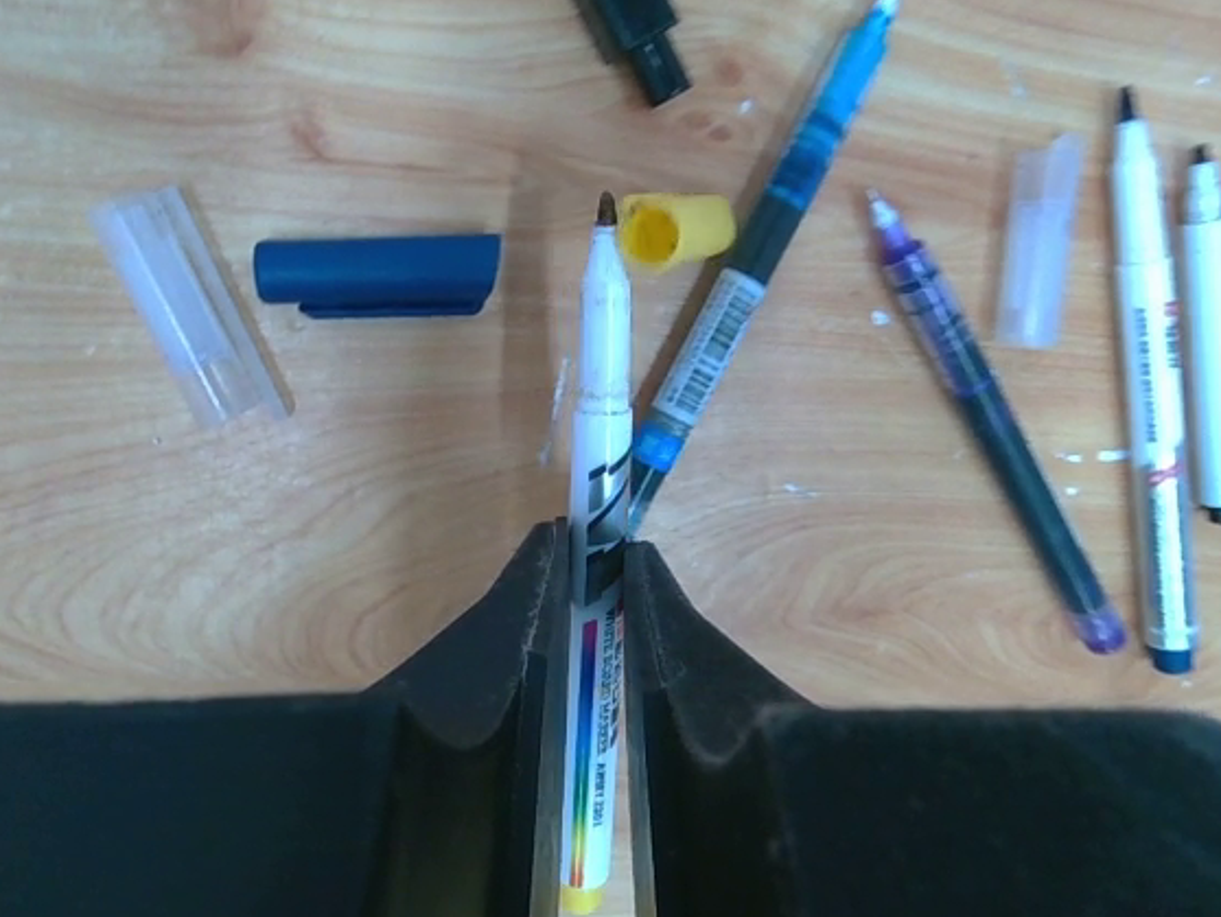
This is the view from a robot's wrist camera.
Query: If the camera were level and pointing due south, would the purple pen seen at x=917, y=283 be toward the west or east? Format: JSON
Result: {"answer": "west"}
Query: If the dark blue cap seen at x=436, y=274 had been mistakenly moved to exactly where the yellow cap seen at x=668, y=228 is, which way would it need to go back in the image, right or left? Format: JSON
Result: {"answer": "left"}
Query: If I nudge the purple pen seen at x=917, y=283 closer to the blue pen seen at x=716, y=333, which way does it travel in the photo, right or left? Format: JSON
Result: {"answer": "left"}
Query: In the camera image, is it false that the yellow cap seen at x=668, y=228 isn't on the dark blue cap seen at x=436, y=274's right? Format: JSON
Result: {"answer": "yes"}
